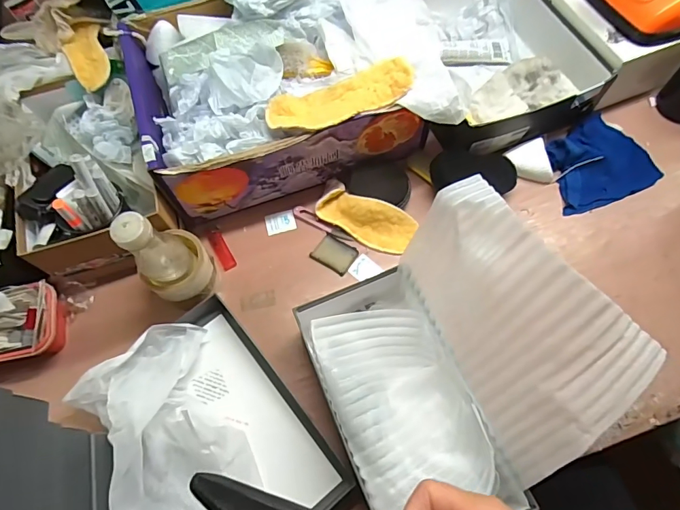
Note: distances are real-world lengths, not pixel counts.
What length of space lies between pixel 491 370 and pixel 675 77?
0.604 m

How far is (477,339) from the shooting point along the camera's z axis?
0.455 meters

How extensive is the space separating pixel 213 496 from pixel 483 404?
0.313 metres

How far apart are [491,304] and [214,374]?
374 mm

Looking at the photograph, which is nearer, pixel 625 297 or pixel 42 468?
pixel 42 468

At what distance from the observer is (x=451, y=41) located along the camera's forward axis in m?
0.791

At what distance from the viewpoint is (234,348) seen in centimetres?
60.7

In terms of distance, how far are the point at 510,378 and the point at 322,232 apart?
34.6 centimetres

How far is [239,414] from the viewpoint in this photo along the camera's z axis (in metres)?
0.576

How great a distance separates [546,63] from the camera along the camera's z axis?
71.9 cm

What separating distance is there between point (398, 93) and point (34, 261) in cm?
53.6

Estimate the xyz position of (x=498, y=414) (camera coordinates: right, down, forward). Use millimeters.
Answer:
(164, 164, 455)

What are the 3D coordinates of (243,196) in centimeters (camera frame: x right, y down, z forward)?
(-14.4, -8.8, 66.3)

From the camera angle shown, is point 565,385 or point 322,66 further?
point 322,66

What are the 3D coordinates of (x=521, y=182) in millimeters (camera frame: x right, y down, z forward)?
(287, -114, 697)

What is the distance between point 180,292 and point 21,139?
33.2 cm

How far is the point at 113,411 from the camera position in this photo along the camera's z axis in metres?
0.499

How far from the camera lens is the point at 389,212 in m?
0.654

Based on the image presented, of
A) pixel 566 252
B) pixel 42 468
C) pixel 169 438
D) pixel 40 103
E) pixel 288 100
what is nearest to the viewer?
pixel 42 468

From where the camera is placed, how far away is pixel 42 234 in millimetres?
591

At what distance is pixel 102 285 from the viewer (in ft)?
2.161

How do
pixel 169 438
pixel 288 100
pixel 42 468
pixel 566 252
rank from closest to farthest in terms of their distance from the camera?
1. pixel 42 468
2. pixel 169 438
3. pixel 288 100
4. pixel 566 252

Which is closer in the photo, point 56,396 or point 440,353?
point 440,353
